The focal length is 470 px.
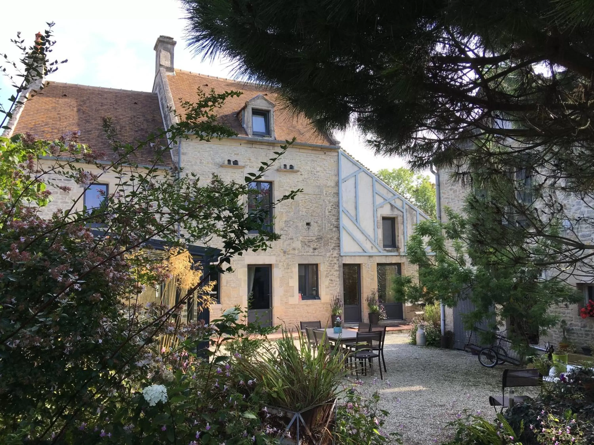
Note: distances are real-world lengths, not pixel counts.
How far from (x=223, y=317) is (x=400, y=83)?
166 centimetres

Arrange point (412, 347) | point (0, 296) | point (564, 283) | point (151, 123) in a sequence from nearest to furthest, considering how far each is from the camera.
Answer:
point (0, 296) < point (564, 283) < point (412, 347) < point (151, 123)

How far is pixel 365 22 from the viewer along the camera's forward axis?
2.69 meters

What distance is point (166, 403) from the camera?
6.90 feet

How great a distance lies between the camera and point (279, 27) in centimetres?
281

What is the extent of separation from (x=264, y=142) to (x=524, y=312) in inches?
356

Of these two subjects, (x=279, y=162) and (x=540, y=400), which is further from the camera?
(x=279, y=162)

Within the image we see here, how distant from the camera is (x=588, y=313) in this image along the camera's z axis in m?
8.29

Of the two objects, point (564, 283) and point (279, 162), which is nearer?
point (564, 283)

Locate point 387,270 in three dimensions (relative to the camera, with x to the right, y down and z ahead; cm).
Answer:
(321, 170, 1652)

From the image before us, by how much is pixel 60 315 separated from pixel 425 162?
3.40 meters

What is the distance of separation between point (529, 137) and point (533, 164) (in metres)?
0.47

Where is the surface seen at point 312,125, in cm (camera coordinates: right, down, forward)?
(13, -81, 389)

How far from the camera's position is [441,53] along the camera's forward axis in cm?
314

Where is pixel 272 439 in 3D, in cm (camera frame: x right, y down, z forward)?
(-14, 129, 277)

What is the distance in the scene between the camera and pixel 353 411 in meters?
3.67

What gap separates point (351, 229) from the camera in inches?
618

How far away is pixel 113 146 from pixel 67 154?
108 centimetres

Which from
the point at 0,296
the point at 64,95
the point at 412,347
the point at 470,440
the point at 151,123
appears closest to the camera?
the point at 0,296

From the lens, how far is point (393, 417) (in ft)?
19.1

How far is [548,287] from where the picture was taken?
24.7 feet

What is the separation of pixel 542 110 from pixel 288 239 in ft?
36.8
